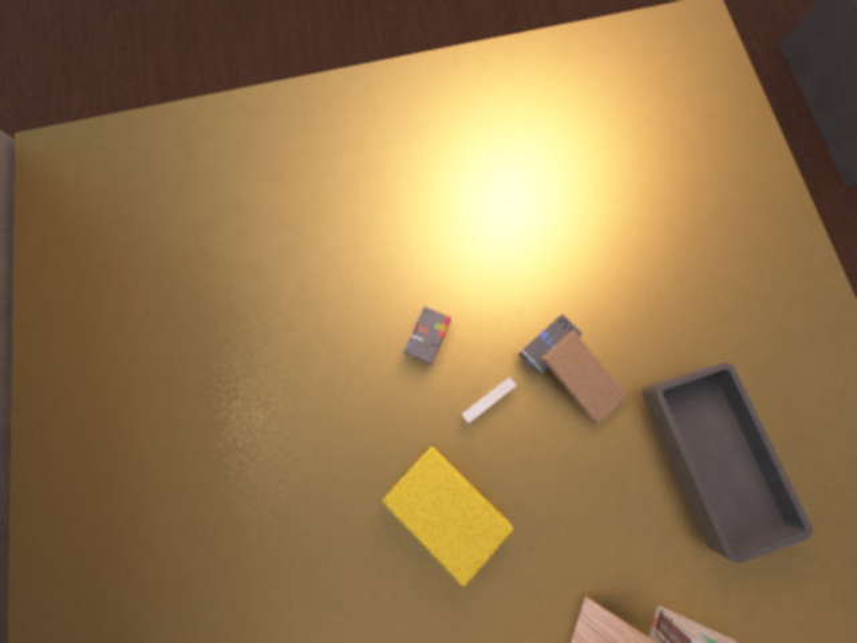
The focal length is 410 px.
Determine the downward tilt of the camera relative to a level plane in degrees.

78

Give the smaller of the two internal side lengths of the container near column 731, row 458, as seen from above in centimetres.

7.5

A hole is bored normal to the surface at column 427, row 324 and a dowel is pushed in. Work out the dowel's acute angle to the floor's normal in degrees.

0

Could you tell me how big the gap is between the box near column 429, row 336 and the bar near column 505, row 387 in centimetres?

6.3

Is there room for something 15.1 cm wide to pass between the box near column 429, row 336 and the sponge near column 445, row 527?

nope

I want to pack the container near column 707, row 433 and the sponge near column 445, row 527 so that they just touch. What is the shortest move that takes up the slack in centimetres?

18.5

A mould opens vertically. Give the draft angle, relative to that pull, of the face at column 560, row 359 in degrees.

73

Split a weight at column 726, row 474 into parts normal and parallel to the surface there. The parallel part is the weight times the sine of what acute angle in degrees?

0

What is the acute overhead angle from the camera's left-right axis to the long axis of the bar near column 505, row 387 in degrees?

37

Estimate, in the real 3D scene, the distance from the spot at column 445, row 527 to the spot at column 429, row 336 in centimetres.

19.3

